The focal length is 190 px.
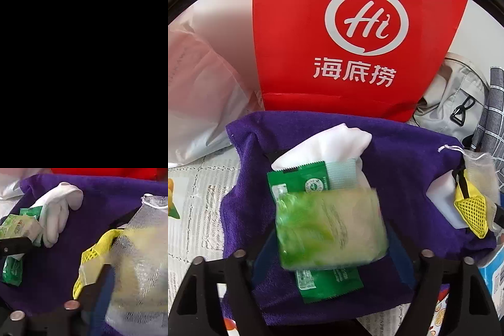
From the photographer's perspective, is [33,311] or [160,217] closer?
[160,217]

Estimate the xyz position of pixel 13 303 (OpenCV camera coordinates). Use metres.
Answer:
(-0.090, 0.063, 0.213)

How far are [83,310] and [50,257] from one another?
0.189m

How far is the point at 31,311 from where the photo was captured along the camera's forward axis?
202 millimetres

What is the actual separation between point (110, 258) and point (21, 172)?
0.324m

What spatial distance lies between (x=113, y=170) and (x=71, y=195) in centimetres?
7.6

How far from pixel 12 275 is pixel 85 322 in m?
0.206

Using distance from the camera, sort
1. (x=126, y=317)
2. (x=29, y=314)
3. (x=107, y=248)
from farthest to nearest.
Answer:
1. (x=29, y=314)
2. (x=107, y=248)
3. (x=126, y=317)

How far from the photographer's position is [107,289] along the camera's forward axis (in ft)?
0.334

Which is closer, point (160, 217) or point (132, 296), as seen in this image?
point (132, 296)

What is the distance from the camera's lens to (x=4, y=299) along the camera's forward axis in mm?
224

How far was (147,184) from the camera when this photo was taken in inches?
8.58

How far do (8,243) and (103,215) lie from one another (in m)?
0.138

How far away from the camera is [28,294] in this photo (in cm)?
24.2

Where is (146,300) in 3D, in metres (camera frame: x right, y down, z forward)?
(0.036, 0.031, 0.108)

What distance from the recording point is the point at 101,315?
8.9cm

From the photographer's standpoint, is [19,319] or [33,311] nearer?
[19,319]

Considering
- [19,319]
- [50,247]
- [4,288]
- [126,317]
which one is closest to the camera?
[19,319]

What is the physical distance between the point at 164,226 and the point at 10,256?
0.730ft

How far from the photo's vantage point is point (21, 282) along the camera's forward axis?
255mm

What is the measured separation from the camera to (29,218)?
257mm

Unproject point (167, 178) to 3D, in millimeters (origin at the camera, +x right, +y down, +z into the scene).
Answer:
(128, -115, 257)

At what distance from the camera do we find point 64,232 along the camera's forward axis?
10.91 inches
